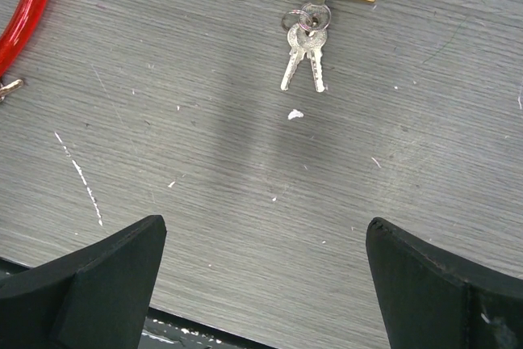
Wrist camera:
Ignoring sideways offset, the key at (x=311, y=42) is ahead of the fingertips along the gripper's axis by 12.9 cm.
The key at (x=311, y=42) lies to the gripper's right.
